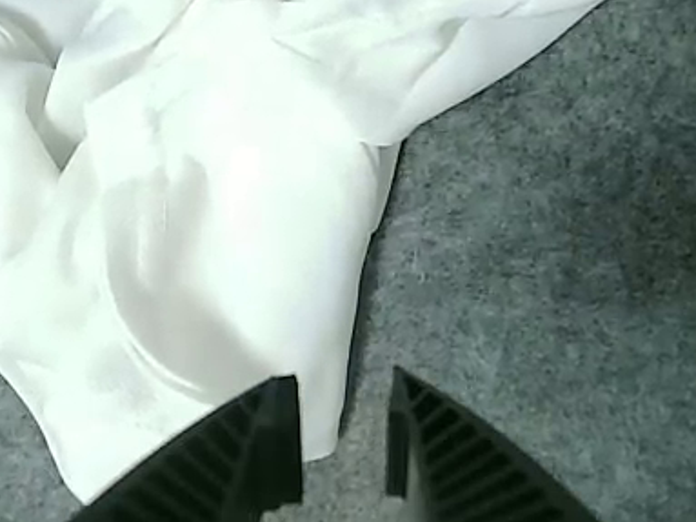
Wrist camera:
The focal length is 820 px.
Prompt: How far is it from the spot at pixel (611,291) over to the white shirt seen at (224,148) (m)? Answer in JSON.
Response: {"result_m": 0.112}

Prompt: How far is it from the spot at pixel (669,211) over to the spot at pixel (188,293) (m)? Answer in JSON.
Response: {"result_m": 0.132}

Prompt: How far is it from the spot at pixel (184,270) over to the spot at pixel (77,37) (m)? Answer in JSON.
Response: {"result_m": 0.070}

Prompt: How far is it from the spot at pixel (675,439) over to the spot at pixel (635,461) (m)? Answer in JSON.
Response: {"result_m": 0.012}

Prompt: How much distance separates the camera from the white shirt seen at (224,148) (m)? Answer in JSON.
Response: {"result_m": 0.208}

